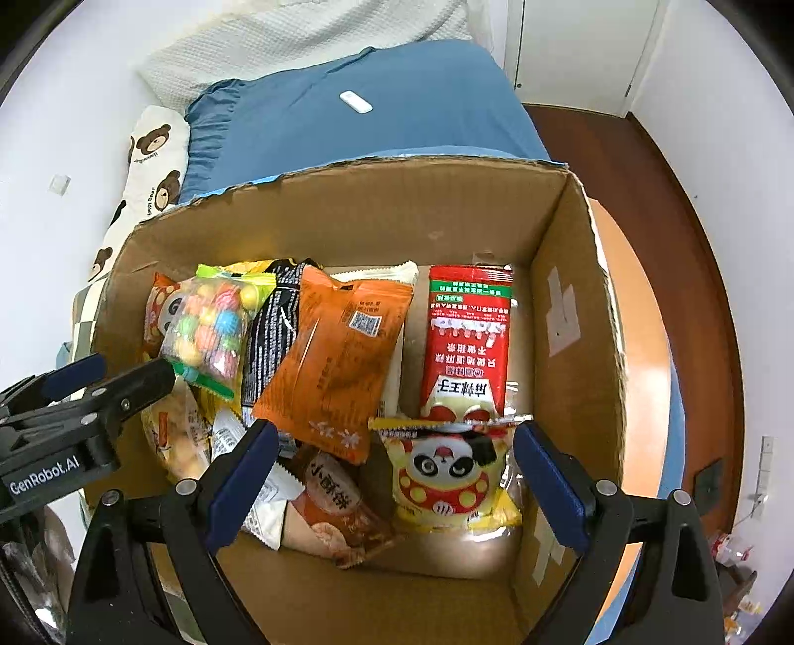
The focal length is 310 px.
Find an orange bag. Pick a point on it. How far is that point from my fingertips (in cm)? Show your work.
Where the fingertips would meet: at (396, 420), depth ≈ 12.9 cm
Orange bag: at (321, 397), depth ≈ 17.8 cm
Forward = object depth − fingertip depth = 17.8 − 12.9 = 4.9 cm
Right of the fingertips ≈ -4.4 cm
Down from the fingertips ≈ 0.0 cm
Straight-line distance = √(forward² + right² + down²) = √(4.9² + (-4.4)² + 0.0²) = 6.6 cm
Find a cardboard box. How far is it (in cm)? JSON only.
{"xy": [428, 211], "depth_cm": 17.6}
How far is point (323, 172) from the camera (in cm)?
15.3
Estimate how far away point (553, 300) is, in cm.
17.3
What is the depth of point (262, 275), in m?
0.21
